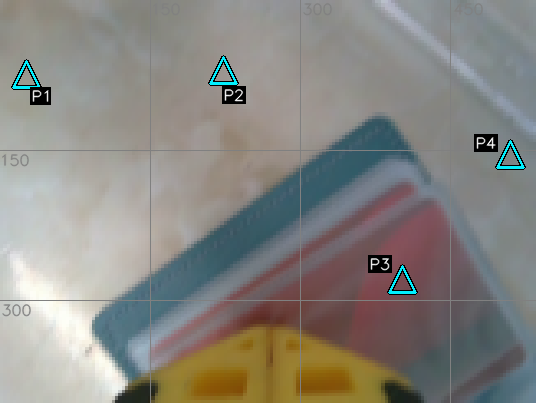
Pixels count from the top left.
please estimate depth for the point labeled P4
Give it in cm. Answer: 11.3
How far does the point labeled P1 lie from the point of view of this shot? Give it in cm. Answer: 10.5
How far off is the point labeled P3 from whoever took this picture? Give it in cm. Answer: 10.6
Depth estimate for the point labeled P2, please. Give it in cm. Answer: 10.9
